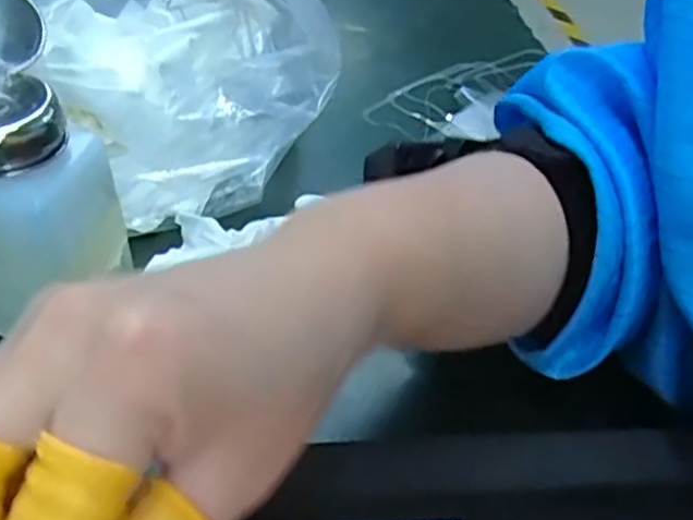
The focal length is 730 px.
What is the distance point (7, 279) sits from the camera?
0.870ft

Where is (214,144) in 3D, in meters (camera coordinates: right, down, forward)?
(-0.064, -0.055, 0.349)

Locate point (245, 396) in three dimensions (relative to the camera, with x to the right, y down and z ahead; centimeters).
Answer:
(-2.1, 2.9, 15.4)

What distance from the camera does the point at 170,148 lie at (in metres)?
0.35

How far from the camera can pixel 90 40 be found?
1.078 ft

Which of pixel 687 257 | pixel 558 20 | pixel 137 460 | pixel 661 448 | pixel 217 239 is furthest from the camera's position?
pixel 558 20

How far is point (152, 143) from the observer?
0.35m

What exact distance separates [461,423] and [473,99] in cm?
22.4

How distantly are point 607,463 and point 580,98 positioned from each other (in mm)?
125

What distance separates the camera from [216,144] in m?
0.35

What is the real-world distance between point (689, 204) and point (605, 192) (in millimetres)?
25

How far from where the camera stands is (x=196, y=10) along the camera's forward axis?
368 mm

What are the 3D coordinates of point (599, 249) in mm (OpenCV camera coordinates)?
(82, -4, 240)

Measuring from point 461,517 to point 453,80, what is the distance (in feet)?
0.96

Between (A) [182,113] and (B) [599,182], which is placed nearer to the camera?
(B) [599,182]

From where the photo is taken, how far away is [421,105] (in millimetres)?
430

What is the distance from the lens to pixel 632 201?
0.783 feet

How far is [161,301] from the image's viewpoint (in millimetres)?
147

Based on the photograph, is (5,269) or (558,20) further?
(558,20)

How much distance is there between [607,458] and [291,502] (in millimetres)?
106

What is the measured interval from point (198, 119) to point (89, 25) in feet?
0.23

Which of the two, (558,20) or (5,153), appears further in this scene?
(558,20)

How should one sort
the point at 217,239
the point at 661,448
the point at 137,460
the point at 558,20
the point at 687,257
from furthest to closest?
the point at 558,20 → the point at 217,239 → the point at 661,448 → the point at 687,257 → the point at 137,460
